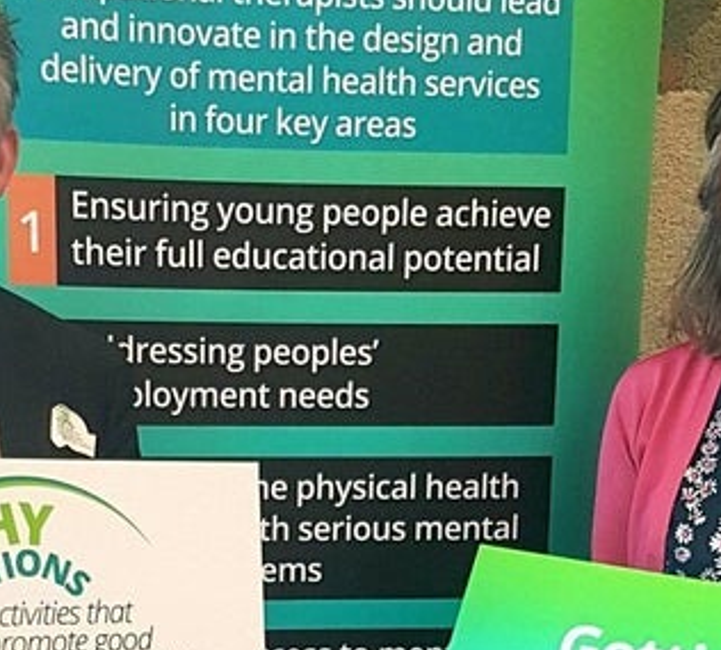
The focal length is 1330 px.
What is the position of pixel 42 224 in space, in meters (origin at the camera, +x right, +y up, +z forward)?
(-0.43, 0.13, 1.77)

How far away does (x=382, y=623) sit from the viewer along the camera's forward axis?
190 cm

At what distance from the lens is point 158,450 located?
1.83 metres

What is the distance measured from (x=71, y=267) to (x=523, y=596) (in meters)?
0.74

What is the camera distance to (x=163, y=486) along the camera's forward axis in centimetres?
133

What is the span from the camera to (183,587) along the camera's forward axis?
1.33 m

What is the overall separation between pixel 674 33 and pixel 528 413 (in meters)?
0.72

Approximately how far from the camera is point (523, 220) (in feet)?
6.23

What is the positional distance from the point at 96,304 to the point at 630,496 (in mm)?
761

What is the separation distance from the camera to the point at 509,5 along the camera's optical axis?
1.85 metres

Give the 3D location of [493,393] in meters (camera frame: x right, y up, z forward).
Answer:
(0.19, -0.10, 1.91)

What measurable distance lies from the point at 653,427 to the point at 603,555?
19cm

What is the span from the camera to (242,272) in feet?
6.02

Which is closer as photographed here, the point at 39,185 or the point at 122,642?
the point at 122,642

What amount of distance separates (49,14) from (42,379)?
0.58 meters

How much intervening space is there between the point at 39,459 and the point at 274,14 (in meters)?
0.76

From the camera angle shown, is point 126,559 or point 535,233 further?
point 535,233

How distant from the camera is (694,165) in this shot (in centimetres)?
224

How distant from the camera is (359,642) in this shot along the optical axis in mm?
1890

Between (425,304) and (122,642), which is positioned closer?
(122,642)

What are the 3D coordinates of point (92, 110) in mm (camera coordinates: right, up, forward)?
(-358, 285, 1767)
